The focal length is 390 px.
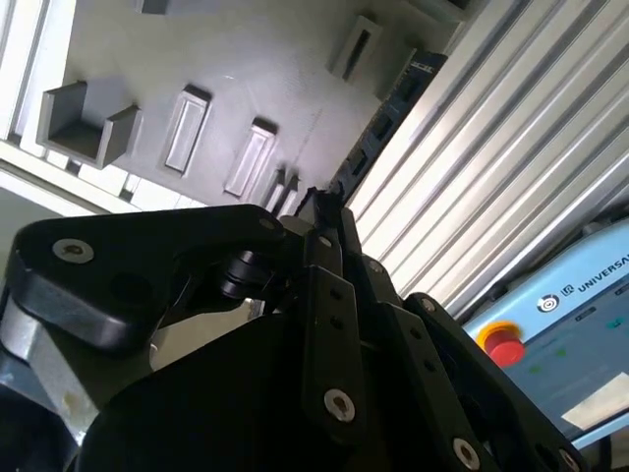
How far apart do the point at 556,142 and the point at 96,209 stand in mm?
347

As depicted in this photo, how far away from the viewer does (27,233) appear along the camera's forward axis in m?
0.068

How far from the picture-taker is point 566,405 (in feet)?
1.242

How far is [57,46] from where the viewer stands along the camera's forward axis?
0.241 meters

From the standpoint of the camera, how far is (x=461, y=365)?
99 millimetres

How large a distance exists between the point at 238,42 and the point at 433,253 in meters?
0.216

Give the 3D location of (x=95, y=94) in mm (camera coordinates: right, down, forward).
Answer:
(-141, -91, 249)

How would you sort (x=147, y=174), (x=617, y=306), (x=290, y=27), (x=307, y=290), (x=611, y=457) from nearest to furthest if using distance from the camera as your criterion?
(x=307, y=290), (x=290, y=27), (x=147, y=174), (x=617, y=306), (x=611, y=457)

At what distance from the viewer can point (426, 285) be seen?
34.0 cm

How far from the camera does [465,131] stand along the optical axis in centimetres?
27.4

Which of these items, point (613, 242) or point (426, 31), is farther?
point (613, 242)

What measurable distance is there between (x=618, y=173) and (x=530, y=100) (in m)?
0.099

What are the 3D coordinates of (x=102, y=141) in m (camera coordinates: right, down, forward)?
(-0.124, -0.056, 0.228)

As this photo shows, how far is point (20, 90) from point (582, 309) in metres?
0.451

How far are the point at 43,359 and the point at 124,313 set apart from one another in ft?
0.053

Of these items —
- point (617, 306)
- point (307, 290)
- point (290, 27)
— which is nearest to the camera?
point (307, 290)

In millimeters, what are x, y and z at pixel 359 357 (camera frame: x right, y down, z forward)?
(9, 24, 76)

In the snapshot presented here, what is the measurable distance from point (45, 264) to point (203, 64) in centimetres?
21.0

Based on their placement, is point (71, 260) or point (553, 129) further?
point (553, 129)

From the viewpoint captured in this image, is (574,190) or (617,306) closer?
(574,190)

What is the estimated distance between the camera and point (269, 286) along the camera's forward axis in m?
0.110

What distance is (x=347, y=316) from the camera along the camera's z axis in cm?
8.7

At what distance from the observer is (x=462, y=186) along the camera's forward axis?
0.967 ft
